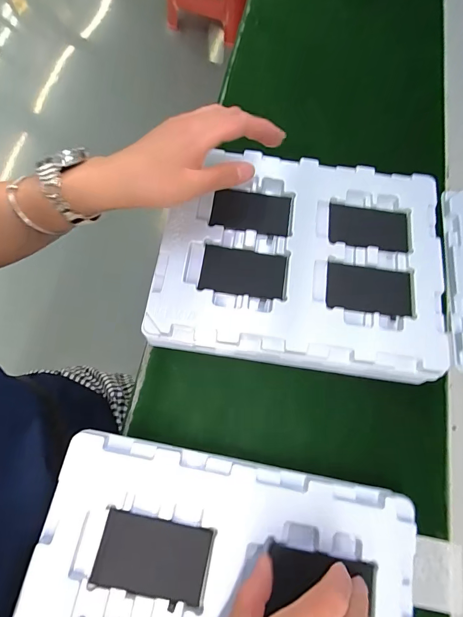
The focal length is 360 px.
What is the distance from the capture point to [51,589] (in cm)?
24.9

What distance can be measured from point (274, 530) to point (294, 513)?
19mm

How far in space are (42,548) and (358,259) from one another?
360 mm

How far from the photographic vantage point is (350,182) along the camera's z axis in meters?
0.39

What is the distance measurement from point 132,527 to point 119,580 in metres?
0.03

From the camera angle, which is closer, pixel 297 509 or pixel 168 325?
pixel 297 509

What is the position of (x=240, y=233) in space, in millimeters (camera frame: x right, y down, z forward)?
(10, -76, 370)

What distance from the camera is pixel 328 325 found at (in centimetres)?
33.2

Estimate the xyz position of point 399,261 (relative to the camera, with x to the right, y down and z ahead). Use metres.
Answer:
(0.167, -0.047, 0.363)

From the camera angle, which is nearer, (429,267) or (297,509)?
(297,509)

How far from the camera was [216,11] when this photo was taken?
66.40 inches

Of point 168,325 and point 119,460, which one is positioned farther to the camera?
point 168,325

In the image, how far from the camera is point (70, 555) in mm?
259

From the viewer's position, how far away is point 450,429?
0.34 metres

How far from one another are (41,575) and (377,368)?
12.24 inches

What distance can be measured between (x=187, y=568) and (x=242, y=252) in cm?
27.0

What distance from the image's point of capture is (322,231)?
14.53 inches

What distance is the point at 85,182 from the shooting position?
0.992ft

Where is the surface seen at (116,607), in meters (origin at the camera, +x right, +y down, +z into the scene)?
(-0.081, 0.213, 0.253)

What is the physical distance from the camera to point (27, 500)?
264 millimetres

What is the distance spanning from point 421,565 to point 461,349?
0.20 m
